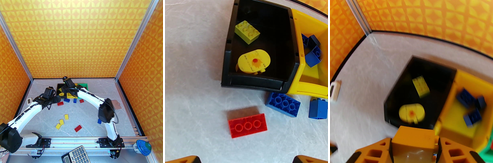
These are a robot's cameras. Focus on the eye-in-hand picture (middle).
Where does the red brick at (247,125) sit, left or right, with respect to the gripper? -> right
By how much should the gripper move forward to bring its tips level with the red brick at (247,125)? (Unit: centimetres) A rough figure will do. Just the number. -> 12
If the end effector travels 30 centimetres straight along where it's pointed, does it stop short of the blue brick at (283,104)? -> nope
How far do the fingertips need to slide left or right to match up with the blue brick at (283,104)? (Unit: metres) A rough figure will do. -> right 0.09
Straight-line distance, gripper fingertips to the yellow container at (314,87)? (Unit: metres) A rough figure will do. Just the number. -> 0.22
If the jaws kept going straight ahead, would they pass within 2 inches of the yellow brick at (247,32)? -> nope
